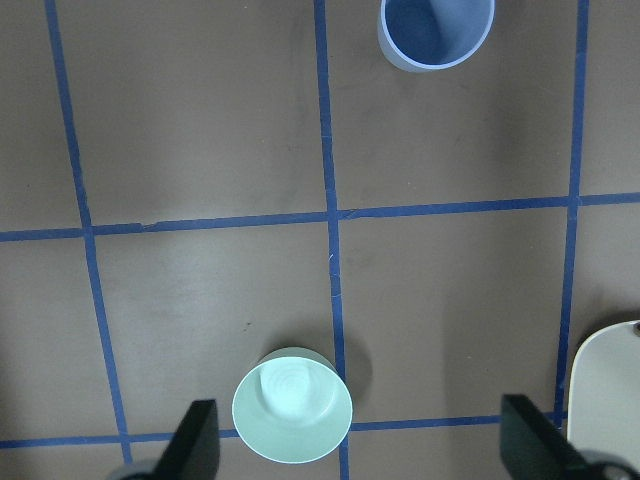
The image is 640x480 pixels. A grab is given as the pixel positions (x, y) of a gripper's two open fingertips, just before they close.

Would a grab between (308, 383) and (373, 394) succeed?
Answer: Yes

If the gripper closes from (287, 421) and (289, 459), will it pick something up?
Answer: Yes

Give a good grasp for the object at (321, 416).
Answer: [[320, 392], [364, 399]]

